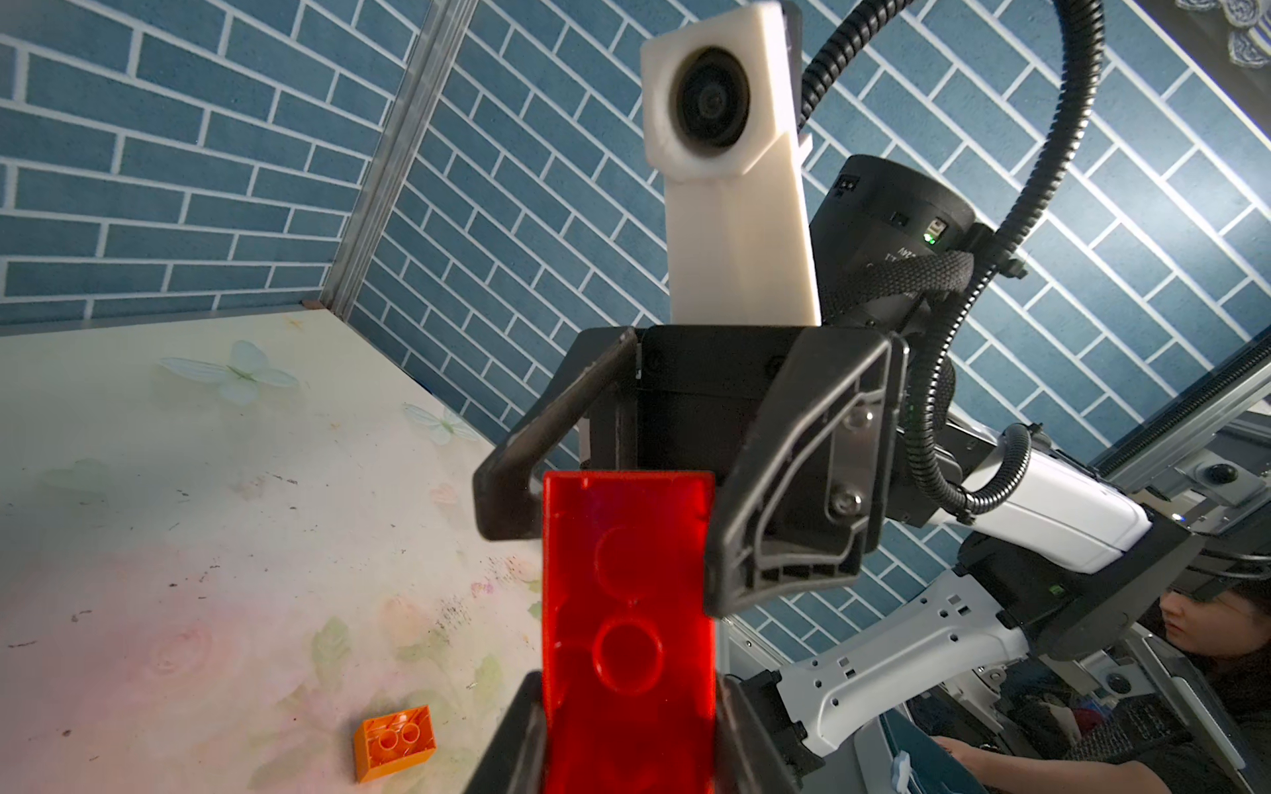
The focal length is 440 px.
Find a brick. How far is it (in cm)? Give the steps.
Location: (630, 620)
Endpoints: (542, 632), (714, 632)
Span in pixels = 714 − 542 = 172 px
Physical span ≈ 3.0 cm
Depth = focal length × physical span / span in pixels = 440 × 3.0 / 172 = 7.7 cm
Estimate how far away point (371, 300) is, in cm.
71.6
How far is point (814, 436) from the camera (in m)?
0.107
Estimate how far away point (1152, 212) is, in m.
0.486
